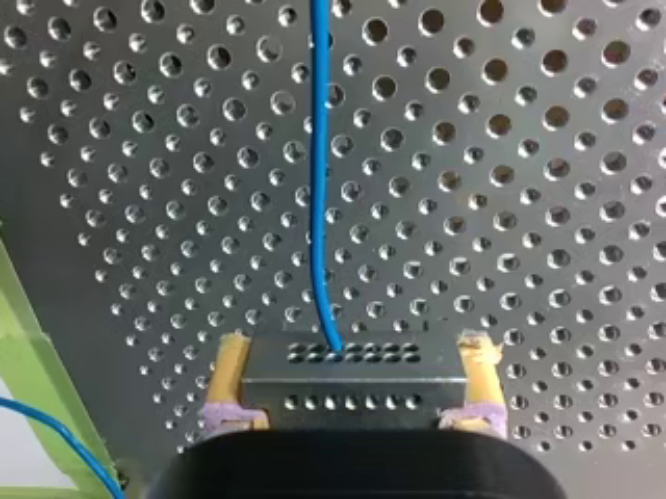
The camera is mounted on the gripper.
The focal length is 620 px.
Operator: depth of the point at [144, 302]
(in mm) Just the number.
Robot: 310
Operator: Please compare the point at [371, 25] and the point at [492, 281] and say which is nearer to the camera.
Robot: point at [371, 25]
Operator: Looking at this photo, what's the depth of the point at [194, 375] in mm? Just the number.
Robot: 330
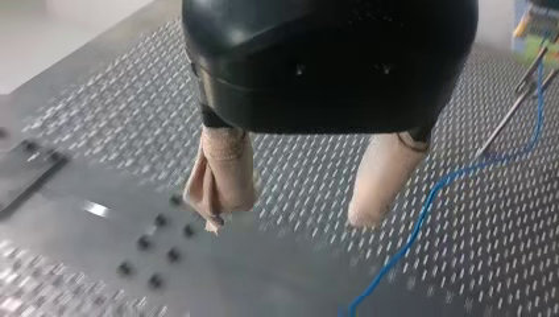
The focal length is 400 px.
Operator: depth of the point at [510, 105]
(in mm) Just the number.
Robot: 687
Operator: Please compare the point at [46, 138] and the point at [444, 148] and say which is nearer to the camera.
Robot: point at [46, 138]
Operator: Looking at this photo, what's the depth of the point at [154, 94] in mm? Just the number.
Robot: 539
